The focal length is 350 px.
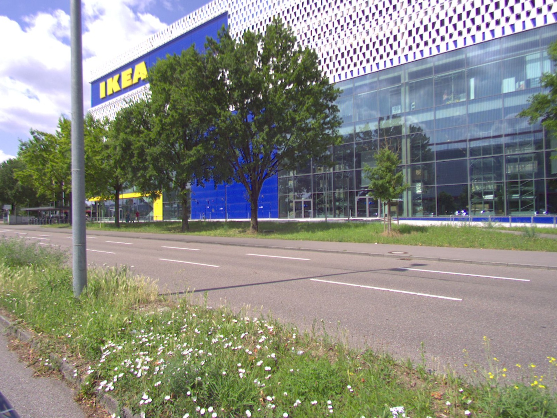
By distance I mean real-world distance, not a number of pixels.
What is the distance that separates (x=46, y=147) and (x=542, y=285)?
164 ft

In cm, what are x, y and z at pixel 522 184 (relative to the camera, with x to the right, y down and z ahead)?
(2021, -201, 3039)

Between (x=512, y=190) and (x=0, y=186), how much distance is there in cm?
7429

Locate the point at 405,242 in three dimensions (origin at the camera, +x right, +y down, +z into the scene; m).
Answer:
(6.47, 1.66, 18.36)

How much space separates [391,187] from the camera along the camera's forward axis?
65.4ft

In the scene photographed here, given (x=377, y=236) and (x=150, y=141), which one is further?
(x=150, y=141)

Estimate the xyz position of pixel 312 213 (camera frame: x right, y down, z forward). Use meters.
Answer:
(3.91, 0.44, 41.56)

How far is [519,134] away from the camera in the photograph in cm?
3054

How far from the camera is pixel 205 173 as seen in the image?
106 ft

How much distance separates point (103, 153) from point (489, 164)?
36094 millimetres

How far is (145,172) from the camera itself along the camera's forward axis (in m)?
27.2

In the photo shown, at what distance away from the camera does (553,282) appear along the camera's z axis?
873 centimetres

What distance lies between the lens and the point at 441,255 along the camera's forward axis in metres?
14.0

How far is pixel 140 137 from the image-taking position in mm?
30517

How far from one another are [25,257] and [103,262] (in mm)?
3152

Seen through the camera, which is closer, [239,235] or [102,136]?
[239,235]

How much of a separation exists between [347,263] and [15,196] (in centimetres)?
6300

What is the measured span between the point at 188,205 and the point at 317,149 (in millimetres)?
12422

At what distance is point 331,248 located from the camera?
17.5 metres

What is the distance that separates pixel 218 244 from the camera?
68.3ft

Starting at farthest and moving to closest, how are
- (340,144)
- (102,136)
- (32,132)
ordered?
(32,132) → (102,136) → (340,144)

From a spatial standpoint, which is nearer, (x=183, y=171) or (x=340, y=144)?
(x=340, y=144)

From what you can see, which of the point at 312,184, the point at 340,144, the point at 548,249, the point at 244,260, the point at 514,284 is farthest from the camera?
the point at 312,184
